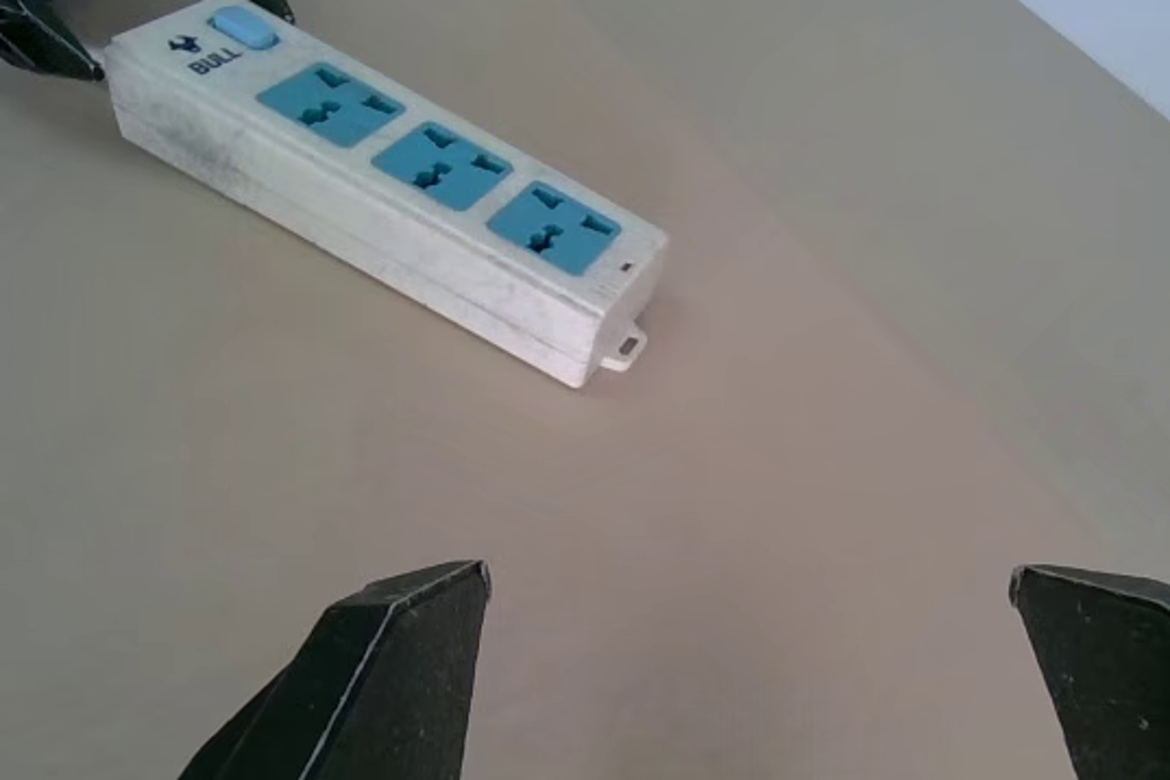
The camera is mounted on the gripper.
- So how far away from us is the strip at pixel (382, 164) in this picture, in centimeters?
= 25.4
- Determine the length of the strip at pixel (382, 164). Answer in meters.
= 0.166
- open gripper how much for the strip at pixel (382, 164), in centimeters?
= 5.6
